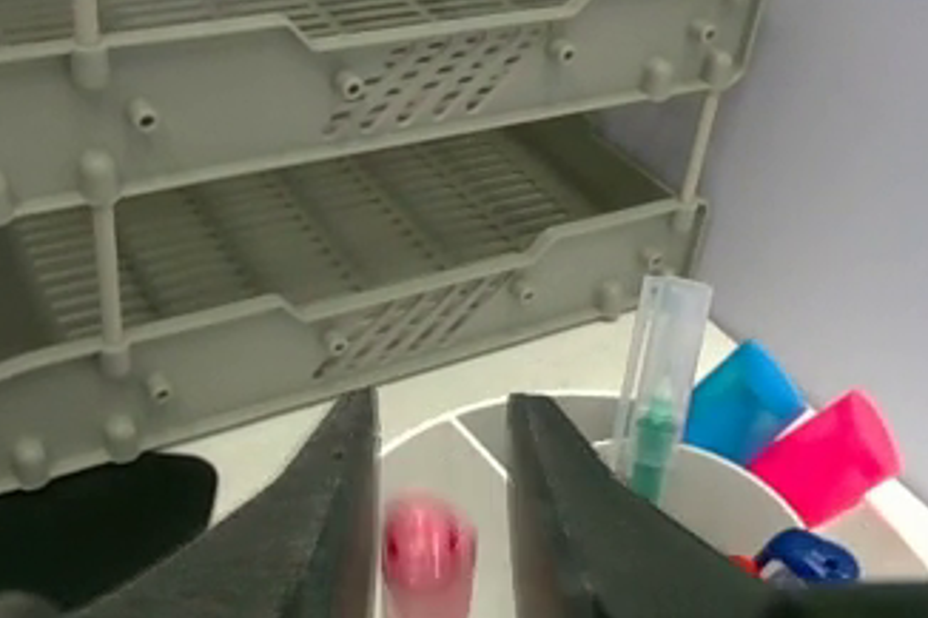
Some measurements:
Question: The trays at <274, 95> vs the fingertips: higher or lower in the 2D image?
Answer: higher

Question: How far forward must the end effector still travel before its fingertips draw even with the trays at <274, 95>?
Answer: 17.7 cm

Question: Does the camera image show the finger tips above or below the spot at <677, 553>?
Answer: above

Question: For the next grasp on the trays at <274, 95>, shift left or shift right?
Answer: left

